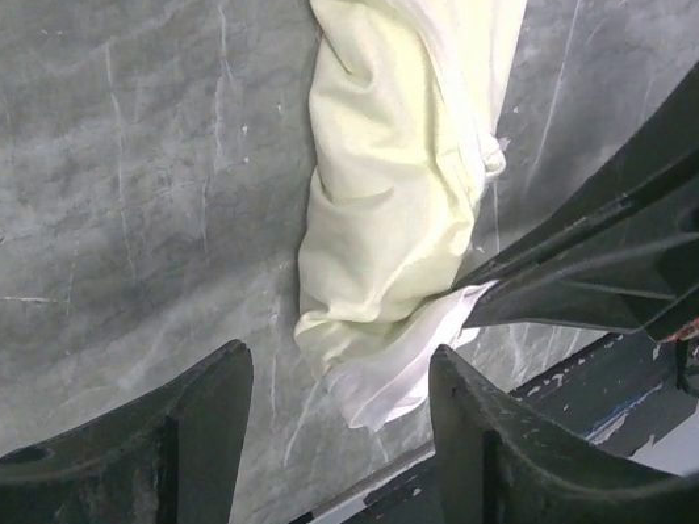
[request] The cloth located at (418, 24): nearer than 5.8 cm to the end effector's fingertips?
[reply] No
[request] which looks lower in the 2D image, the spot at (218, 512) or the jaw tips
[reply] The spot at (218, 512)
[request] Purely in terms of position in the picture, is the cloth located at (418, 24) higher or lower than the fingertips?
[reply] Higher
